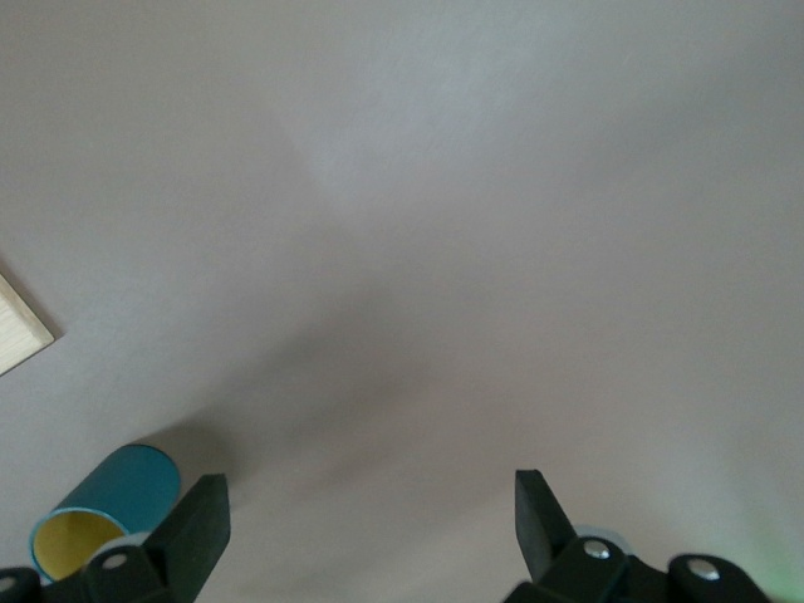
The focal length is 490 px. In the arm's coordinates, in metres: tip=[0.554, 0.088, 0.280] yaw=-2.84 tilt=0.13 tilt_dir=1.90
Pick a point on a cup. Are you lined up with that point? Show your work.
Cup: pixel (103, 513)
Where the gripper would land: (388, 296)
Error right in the picture ≈ -0.215 m
Error up in the picture ≈ -0.139 m
Picture right, in the arm's axes = (cos(yaw), sin(yaw)) = (cos(-2.84), sin(-2.84)) = (-0.955, -0.297)
Picture up, in the arm's axes = (-sin(yaw), cos(yaw)) = (0.297, -0.955)
Move = error right · picture right + error up · picture up = -0.215 · (-0.955, -0.297) + (-0.139) · (0.297, -0.955) = (0.164, 0.197) m
New position = tip + move = (0.554, 0.088) + (0.164, 0.197) = (0.718, 0.285) m
Distance to move = √(0.164² + 0.197²) = 0.256 m
Lined up (within 0.02 m)? 0.256 ≥ 0.02, so no
